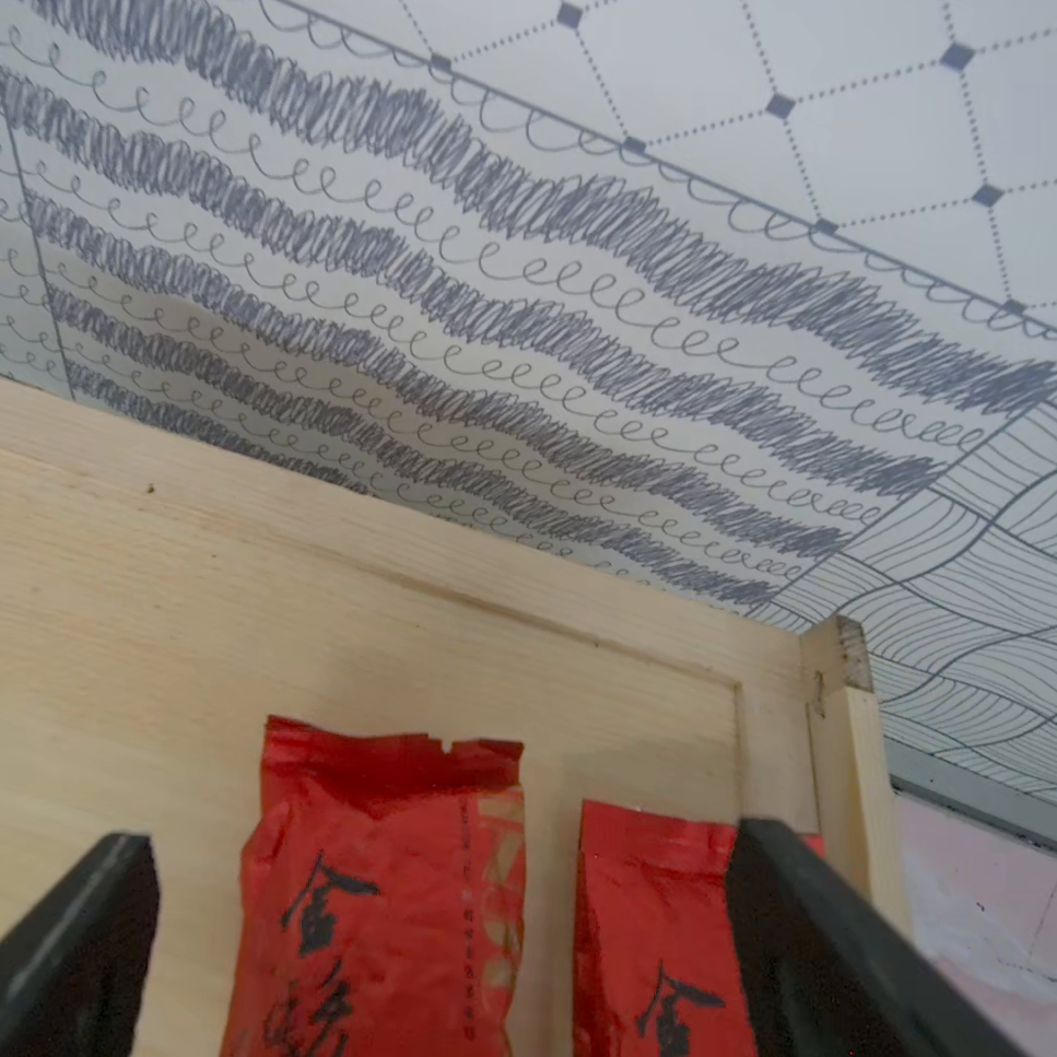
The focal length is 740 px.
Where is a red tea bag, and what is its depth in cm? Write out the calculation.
Pixel: (384, 858)
Edges: (244, 916), (523, 925)
Size in pixels = sqrt((523 - 244)^2 + (925 - 916)^2) = 279 px
Physical size: about 5.0 cm
Distance = focal length * physical size / size in pixels = 740 * 5.0 / 279 = 13.3 cm
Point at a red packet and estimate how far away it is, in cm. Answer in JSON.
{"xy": [660, 1036], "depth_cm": 13.3}
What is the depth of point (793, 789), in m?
0.184
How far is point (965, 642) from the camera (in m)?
0.376
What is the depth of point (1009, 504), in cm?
30.4
